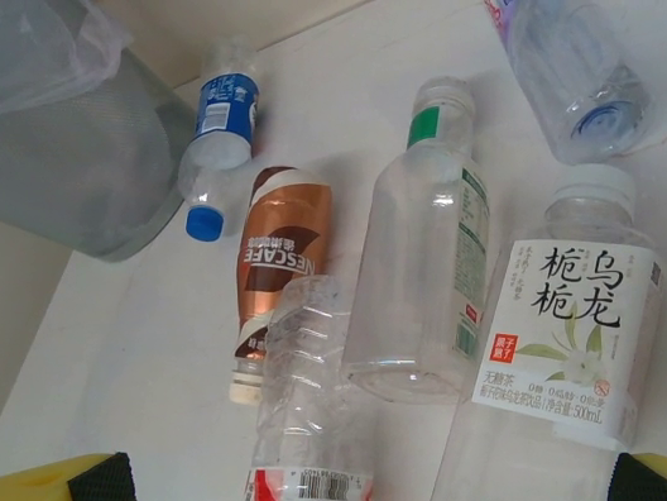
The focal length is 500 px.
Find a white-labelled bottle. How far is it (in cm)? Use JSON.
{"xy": [412, 338], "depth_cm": 22.7}
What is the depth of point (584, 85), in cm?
24.9
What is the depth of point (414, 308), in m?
0.234
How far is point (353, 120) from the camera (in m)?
0.423
